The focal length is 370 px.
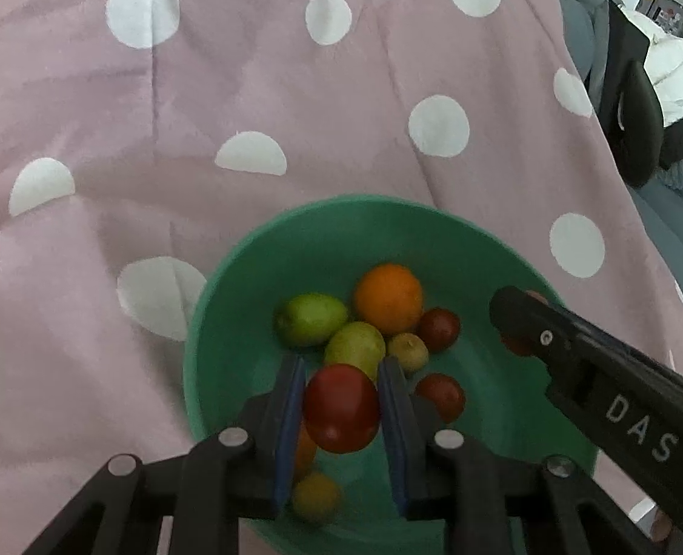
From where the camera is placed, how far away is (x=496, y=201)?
1.148 ft

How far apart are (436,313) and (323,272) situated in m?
0.080

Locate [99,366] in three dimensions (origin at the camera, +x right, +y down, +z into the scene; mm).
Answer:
(-144, 53, 183)

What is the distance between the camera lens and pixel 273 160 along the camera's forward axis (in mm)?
338

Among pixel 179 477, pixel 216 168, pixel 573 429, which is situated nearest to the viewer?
pixel 179 477

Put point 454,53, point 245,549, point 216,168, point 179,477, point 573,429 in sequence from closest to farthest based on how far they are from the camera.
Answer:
point 179,477
point 245,549
point 573,429
point 216,168
point 454,53

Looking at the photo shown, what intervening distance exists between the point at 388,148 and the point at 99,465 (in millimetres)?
364

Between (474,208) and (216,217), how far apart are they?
9.54 inches

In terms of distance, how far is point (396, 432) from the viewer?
0.083 meters

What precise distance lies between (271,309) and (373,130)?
0.779 feet

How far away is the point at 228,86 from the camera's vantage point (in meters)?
0.314

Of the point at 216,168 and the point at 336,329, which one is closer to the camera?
the point at 336,329

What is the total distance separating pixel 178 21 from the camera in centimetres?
23.8

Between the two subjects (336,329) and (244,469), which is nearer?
(244,469)

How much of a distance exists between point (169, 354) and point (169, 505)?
0.126 meters

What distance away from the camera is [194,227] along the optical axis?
0.255 metres

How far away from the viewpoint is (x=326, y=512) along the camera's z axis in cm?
15.5

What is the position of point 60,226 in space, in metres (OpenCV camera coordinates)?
(-0.204, -0.037, 0.213)

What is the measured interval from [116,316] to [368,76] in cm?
33.1

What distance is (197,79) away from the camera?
0.946ft

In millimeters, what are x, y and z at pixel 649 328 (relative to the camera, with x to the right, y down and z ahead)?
(322, 54, 288)

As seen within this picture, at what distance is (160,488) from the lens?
6.6cm
